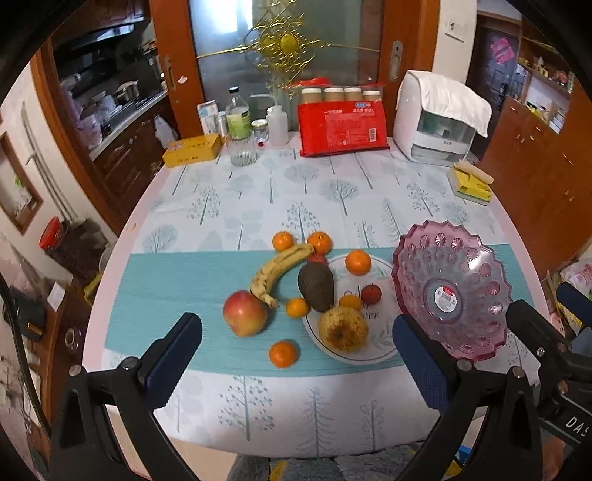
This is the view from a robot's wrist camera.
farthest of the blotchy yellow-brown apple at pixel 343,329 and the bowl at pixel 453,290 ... the bowl
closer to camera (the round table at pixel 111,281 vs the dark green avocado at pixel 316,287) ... the dark green avocado
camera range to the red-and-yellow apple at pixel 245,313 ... 302 millimetres
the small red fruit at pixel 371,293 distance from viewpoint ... 350 millimetres
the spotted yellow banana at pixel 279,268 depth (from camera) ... 379 millimetres
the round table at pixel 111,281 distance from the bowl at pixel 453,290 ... 733 millimetres
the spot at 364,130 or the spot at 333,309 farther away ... the spot at 364,130
